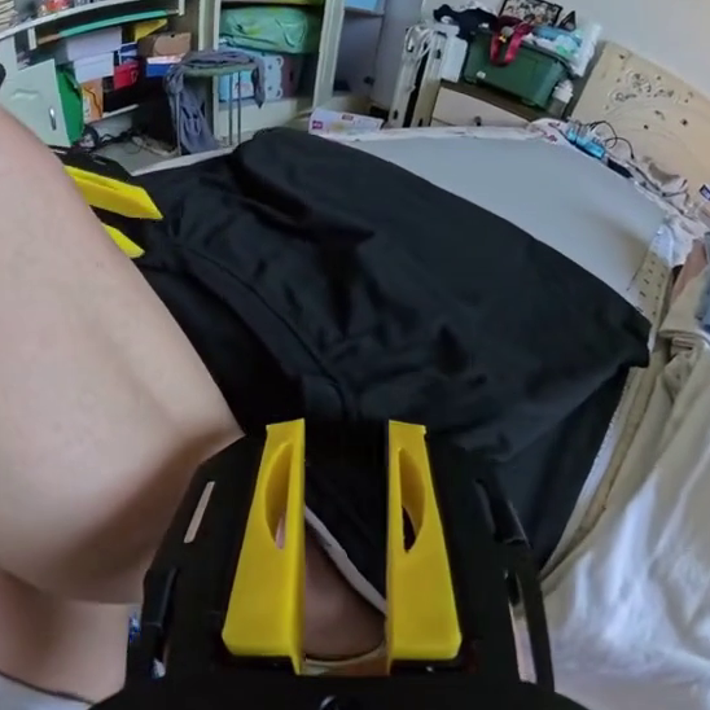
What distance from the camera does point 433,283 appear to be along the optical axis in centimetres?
47.0

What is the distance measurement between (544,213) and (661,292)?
37.2 centimetres

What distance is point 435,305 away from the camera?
1.406 feet

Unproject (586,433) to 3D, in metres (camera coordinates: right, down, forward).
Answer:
(0.282, 0.083, 0.385)

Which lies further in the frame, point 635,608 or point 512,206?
point 512,206

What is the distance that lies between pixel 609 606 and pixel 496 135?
1.95m

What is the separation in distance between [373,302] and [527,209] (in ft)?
2.33

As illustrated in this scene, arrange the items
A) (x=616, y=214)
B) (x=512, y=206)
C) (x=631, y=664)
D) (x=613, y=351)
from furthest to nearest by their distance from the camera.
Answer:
(x=616, y=214), (x=512, y=206), (x=613, y=351), (x=631, y=664)

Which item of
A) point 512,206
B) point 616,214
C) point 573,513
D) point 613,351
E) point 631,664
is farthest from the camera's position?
point 616,214

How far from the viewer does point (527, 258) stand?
582mm

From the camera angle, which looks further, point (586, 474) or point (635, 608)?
point (586, 474)

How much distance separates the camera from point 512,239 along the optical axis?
0.62 m

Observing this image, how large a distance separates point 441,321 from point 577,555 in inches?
11.13

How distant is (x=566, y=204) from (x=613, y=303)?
649 millimetres

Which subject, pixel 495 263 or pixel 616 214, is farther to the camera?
pixel 616 214

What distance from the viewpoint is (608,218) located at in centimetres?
105.4

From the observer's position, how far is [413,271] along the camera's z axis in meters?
0.47

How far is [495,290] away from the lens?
1.620ft

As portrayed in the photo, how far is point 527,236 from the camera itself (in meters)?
0.65

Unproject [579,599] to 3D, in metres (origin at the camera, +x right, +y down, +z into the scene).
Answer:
(0.194, 0.194, 0.224)

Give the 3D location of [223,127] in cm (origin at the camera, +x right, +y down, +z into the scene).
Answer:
(-120.8, -221.6, 308.1)

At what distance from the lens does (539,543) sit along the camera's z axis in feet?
0.93

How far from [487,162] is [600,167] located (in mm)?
1461
